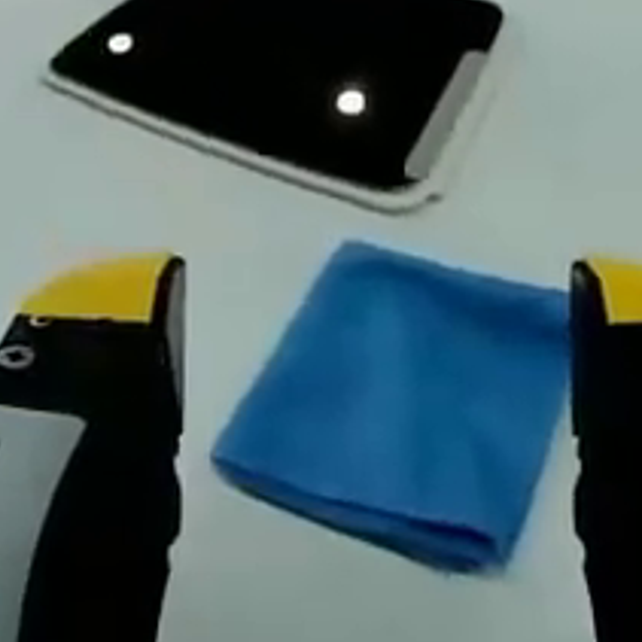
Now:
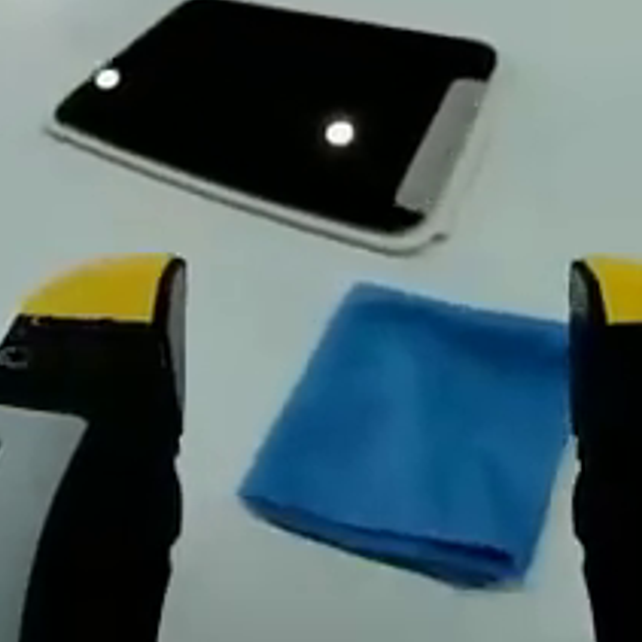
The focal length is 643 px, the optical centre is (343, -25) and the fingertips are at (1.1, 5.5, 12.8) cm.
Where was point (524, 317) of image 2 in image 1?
[521, 284]
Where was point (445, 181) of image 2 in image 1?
[445, 139]
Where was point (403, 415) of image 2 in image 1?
[389, 380]
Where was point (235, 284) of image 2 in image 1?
[229, 240]
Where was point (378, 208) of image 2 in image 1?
[377, 167]
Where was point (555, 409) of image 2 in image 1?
[552, 387]
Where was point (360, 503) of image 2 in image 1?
[338, 474]
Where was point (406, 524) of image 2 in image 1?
[383, 499]
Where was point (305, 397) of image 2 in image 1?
[288, 355]
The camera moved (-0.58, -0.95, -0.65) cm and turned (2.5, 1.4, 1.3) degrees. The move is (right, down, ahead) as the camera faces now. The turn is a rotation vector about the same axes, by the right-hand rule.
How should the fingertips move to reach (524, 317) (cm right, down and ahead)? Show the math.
Match in image 1: (521, 284)
Lens distortion: too large to triangulate
Depth ≈ 20.1 cm
Right of the camera ≈ 6.5 cm
Down from the camera ≈ 12.3 cm
From the fingertips = (right, down, depth) - fingertips = (6.5, 12.3, 20.1) - (1.1, 5.5, 12.8) = (5.4, 6.8, 7.3) cm
Between the fingers? no
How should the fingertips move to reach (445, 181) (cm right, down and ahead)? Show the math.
Match in image 1: (445, 139)
Lens distortion: too large to triangulate
Depth ≈ 28.7 cm
Right of the camera ≈ 4.8 cm
Down from the camera ≈ 9.6 cm
From the fingertips = (right, down, depth) - fingertips = (4.8, 9.6, 28.7) - (1.1, 5.5, 12.8) = (3.7, 4.1, 15.9) cm
Between the fingers? no
